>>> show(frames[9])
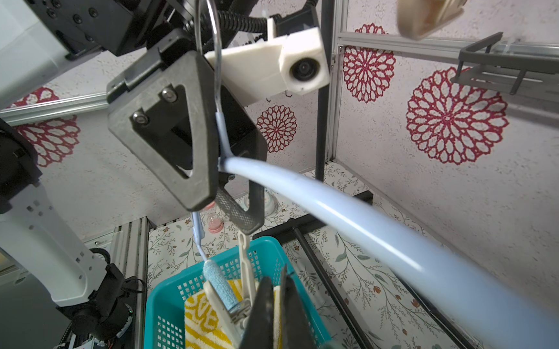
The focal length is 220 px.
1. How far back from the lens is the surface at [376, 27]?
23.0 inches.
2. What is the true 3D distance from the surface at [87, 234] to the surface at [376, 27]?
40.3 inches.
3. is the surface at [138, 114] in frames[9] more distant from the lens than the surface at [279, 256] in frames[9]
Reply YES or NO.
NO.
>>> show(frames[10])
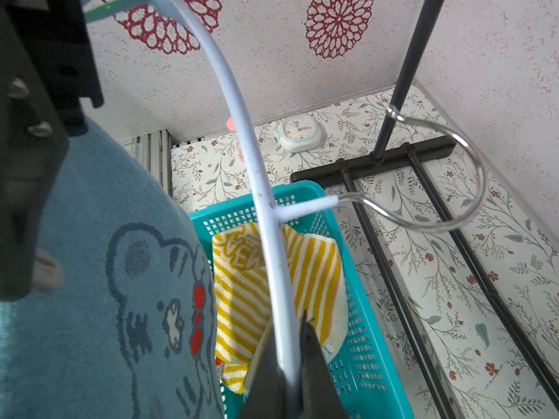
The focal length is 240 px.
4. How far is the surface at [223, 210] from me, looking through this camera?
16.1 inches.
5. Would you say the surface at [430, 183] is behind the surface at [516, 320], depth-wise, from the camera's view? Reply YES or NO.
YES.
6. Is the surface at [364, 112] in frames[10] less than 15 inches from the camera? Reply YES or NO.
NO.
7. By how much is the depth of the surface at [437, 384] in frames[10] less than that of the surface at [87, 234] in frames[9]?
13.6 inches.
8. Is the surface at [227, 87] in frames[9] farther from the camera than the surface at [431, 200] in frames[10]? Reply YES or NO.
NO.
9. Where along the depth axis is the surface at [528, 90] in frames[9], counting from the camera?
11.6 inches.
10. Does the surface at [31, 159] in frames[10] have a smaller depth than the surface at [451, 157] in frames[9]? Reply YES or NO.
YES.
